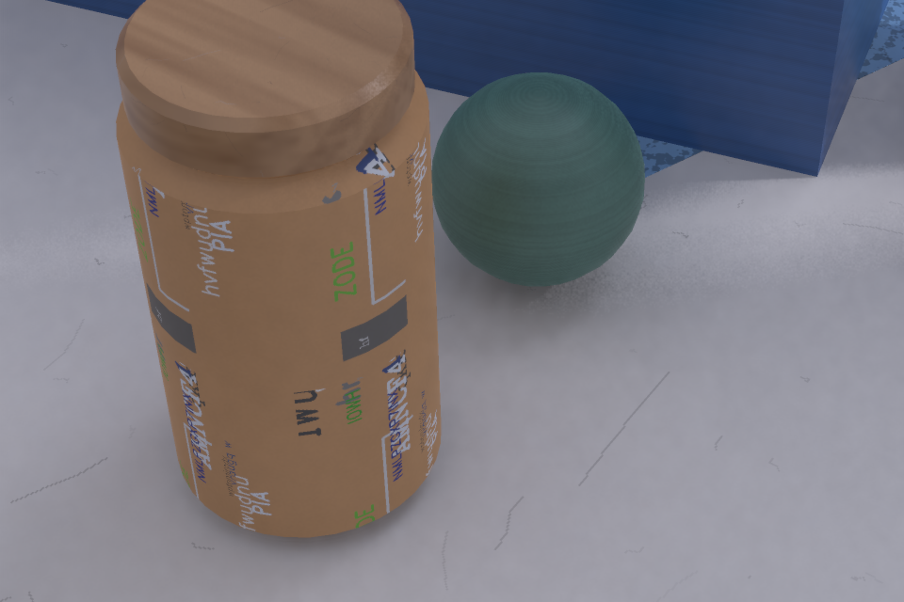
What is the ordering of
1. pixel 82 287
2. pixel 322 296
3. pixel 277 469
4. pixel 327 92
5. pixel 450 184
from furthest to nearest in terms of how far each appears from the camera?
pixel 82 287, pixel 450 184, pixel 277 469, pixel 322 296, pixel 327 92

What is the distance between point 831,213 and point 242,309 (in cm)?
20.6

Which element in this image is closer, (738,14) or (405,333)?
(405,333)

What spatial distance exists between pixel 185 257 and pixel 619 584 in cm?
12.9

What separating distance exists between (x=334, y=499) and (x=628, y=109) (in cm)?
17.5

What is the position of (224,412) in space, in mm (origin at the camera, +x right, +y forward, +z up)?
(-50, 396, -25)

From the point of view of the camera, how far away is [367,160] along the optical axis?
0.358 meters

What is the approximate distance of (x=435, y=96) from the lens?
553mm

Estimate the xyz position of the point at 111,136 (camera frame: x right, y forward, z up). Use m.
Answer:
(-0.102, 0.542, 0.049)

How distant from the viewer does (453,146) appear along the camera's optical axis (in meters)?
0.463

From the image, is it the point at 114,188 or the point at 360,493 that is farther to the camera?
the point at 114,188

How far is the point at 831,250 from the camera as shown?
0.498 m

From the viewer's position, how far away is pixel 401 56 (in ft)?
1.169

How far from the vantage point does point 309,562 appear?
423 mm

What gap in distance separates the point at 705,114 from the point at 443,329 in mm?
107

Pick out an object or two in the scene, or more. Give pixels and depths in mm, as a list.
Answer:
- jar (286, 252): 359 mm

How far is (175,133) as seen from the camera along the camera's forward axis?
347 mm

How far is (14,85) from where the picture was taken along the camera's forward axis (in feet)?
1.843
